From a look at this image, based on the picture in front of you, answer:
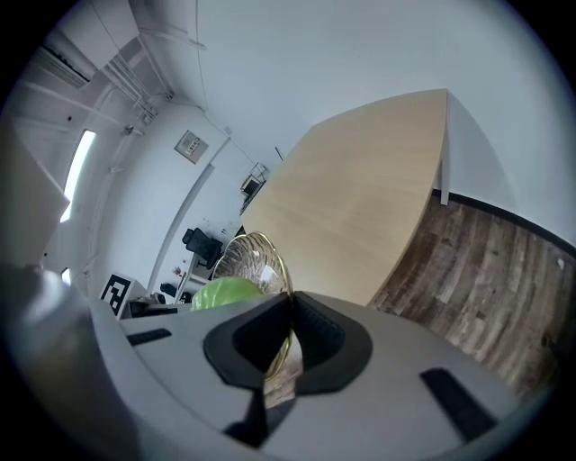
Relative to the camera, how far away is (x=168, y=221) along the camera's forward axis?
7.569ft

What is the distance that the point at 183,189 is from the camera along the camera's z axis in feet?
7.411

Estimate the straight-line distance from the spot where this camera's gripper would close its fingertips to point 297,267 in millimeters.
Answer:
244

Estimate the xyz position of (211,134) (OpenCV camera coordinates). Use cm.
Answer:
(-156.6, -183.2, 212.0)

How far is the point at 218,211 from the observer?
9.130 ft

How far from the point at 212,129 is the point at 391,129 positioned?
302.8 cm

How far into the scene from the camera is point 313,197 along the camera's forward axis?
456mm

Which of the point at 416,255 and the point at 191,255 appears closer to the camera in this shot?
the point at 416,255

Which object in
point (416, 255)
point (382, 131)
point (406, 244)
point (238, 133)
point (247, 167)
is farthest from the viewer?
point (247, 167)

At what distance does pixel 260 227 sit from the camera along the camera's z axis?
2.062ft

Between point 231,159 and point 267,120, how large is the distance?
153.7 cm

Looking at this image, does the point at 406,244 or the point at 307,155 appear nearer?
the point at 406,244

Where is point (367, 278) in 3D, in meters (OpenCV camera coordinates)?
(0.136, 0.090, 0.215)

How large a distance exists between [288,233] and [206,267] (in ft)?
8.309

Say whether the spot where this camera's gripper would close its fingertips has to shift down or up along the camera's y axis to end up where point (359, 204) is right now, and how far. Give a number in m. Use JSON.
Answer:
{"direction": "up", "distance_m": 0.110}

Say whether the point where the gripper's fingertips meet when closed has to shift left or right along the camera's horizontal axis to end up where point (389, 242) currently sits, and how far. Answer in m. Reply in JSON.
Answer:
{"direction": "right", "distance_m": 0.187}

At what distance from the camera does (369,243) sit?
245 mm

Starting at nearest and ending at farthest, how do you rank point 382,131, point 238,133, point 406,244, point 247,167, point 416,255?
point 406,244 → point 382,131 → point 416,255 → point 238,133 → point 247,167

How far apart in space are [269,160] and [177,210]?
2145mm

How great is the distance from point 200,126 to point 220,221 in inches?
80.94

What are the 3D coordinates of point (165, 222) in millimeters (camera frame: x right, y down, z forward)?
(-2681, -114, 2279)

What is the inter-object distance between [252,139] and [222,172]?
3.380 feet

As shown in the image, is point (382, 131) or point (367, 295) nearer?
point (367, 295)

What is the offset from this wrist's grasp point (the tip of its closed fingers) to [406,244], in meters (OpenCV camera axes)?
(0.207, -0.025, 0.087)

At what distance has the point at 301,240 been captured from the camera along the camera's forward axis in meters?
0.388

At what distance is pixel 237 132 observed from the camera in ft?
6.532

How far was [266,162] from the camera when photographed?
8.257 ft
